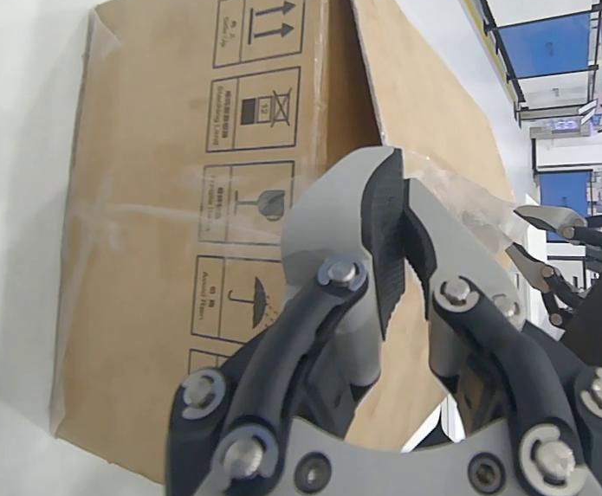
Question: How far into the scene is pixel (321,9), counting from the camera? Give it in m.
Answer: 0.155 m.

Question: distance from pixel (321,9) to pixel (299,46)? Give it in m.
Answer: 0.017 m.

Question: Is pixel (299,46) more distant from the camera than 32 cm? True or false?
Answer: False.

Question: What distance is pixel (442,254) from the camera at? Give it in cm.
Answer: 9.7 cm.

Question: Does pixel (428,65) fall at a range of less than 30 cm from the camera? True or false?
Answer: True.

